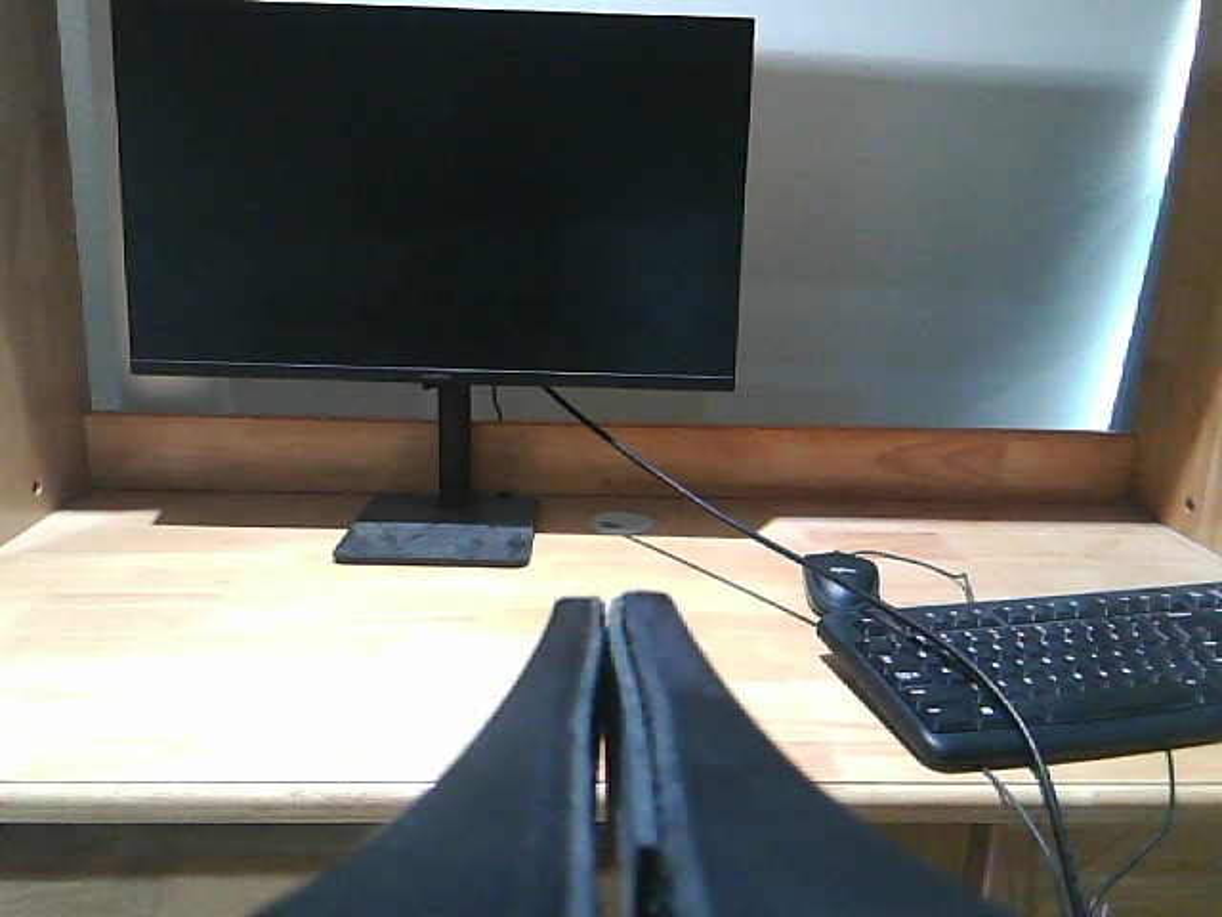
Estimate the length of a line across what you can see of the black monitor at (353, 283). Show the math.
Actual size ≈ 52.8 cm
Endpoints: (123, 276), (737, 297)
Apparent size = √((737 − 123)² + (297 − 276)²) = 614 px
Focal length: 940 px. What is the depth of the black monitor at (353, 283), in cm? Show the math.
Depth = focal length × actual size ÷ apparent size = 940 × 52.8 ÷ 614 = 80.8 cm
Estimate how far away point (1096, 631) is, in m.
0.680
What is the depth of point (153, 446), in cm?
99.6
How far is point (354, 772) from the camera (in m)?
0.554
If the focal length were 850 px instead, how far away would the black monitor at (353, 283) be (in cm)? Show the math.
Depth = focal length × actual size ÷ apparent size = 850 × 52.8 ÷ 614 = 73.1 cm
